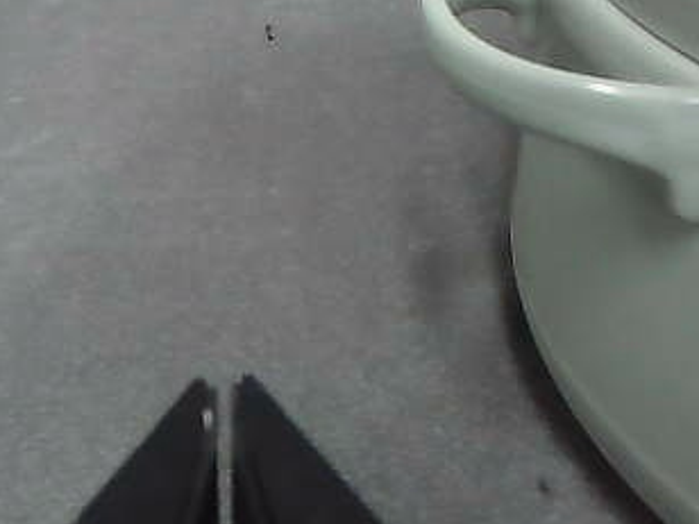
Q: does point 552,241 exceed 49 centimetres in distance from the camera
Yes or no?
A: no
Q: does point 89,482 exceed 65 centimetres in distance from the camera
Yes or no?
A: no
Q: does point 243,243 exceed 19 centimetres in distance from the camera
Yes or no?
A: yes
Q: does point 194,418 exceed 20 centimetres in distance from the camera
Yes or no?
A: no
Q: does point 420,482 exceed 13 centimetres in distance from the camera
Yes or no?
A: yes
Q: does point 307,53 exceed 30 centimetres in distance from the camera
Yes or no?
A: yes
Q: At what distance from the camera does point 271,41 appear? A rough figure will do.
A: 46 centimetres
